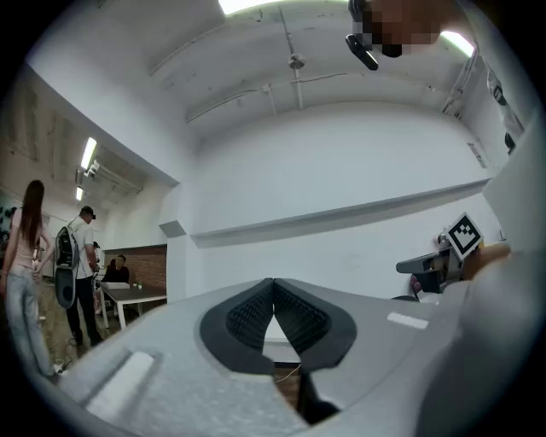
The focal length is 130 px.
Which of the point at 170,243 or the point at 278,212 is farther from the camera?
the point at 170,243

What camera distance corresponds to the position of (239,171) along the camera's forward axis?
1.451 m

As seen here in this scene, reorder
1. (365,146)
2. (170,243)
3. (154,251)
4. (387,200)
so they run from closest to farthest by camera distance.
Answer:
(387,200) → (365,146) → (170,243) → (154,251)

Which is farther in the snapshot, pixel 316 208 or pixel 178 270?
pixel 178 270

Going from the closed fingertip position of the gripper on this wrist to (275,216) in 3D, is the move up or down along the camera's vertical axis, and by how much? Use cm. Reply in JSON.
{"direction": "up", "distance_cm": 5.6}

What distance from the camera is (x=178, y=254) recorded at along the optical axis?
1.302 m

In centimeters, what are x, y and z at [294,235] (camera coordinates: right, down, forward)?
(21.1, 18.9, 123.5)

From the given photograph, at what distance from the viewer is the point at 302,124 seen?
1473mm

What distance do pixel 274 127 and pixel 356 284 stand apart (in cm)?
208.0

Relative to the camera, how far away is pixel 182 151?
4.918 ft

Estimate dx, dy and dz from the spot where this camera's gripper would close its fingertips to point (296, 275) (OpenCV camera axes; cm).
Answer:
(20.8, 49.0, 100.8)

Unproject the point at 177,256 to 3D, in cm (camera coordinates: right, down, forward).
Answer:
(-115.6, 48.1, 130.3)

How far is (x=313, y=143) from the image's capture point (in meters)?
1.322

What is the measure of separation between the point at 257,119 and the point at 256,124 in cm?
12.4

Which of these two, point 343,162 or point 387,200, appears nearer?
point 387,200

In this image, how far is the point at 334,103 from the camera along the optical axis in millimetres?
1495

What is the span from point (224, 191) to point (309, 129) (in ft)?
4.277

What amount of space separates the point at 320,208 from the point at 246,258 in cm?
88.0

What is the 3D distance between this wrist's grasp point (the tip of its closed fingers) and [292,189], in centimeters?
115.7

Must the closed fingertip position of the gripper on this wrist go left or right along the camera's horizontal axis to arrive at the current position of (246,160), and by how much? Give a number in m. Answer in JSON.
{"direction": "left", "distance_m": 0.338}

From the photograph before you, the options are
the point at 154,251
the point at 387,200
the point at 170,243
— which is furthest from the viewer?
the point at 154,251

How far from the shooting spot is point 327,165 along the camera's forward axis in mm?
1196

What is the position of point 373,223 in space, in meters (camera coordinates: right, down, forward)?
(0.978, 0.064, 1.071)

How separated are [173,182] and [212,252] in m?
1.044

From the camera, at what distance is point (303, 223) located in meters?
1.252

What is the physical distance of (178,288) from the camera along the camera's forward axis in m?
1.169

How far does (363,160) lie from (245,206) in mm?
1319
